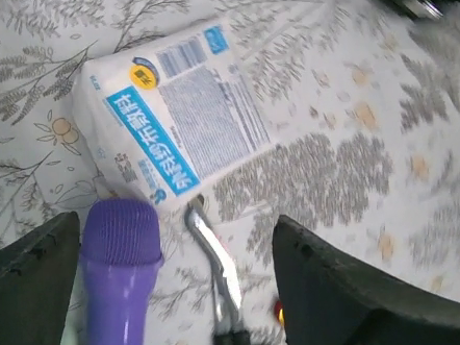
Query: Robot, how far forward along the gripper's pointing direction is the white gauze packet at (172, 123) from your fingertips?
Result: About 10.7 centimetres along the axis.
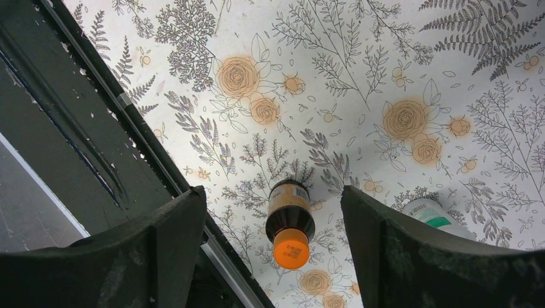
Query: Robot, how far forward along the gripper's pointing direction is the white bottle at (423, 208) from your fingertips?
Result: About 6.1 centimetres along the axis.
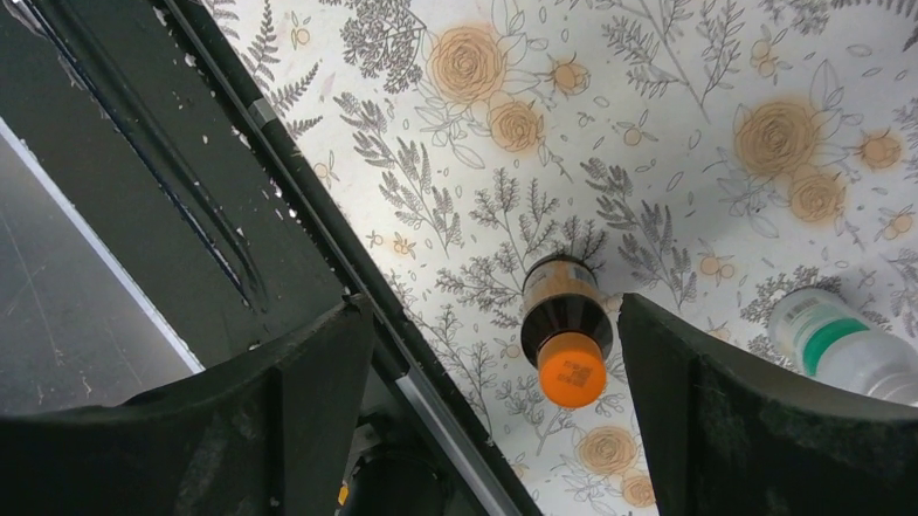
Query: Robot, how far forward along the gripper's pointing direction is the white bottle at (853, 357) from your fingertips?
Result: About 2.7 centimetres along the axis.
